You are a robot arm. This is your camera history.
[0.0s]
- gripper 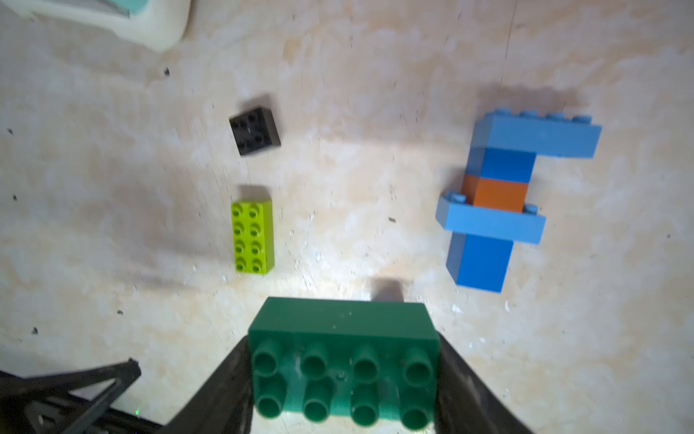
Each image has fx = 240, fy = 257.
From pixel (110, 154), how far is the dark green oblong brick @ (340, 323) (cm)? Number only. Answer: 31.2
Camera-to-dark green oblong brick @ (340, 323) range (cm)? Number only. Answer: 8.2
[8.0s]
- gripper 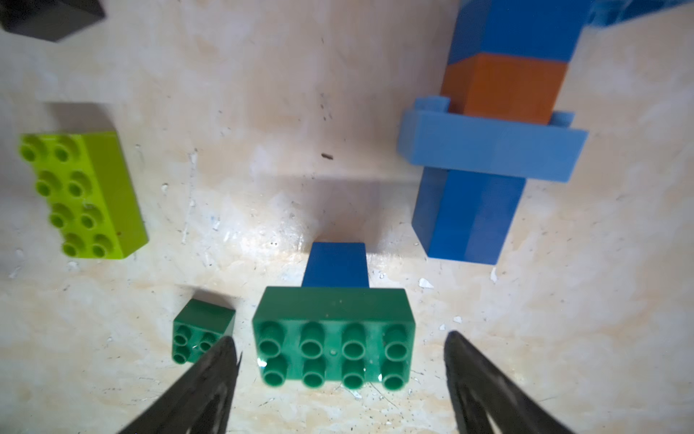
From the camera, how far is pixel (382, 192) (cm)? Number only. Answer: 13.5
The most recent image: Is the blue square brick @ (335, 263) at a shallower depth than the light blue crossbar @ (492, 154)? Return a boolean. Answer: False
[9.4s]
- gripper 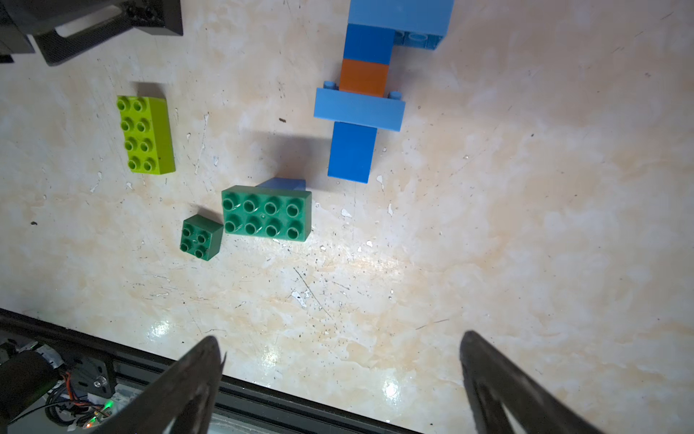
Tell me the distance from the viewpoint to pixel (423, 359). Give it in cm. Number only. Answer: 25.7
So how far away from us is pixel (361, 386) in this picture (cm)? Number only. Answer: 28.1
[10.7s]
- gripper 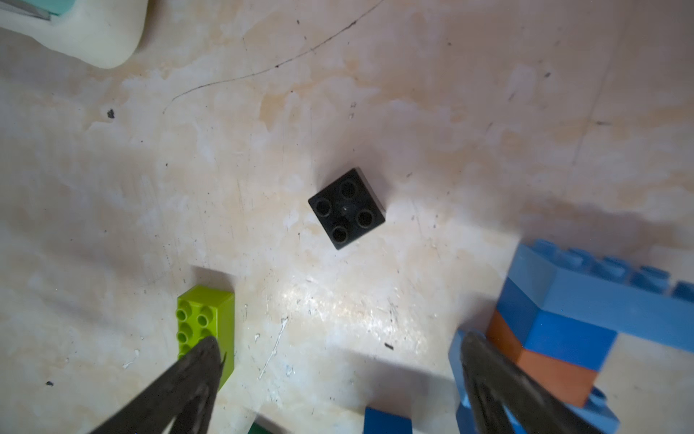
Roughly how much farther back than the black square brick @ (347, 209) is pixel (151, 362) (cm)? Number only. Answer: 7.7
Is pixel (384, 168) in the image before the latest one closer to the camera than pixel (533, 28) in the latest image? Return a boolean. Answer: False
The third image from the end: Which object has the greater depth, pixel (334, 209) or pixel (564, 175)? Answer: pixel (334, 209)
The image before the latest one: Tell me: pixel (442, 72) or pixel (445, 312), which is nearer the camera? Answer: pixel (442, 72)
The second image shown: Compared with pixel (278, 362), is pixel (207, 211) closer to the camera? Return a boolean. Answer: False
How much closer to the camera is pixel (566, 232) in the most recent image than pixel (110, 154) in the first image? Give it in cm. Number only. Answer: 12.7
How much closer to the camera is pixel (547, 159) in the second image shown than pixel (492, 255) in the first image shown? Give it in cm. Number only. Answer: 8.2
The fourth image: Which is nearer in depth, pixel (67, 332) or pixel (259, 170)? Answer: pixel (259, 170)
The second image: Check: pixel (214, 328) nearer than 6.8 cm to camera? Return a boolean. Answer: False
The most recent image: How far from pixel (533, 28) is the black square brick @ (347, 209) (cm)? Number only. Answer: 12.2
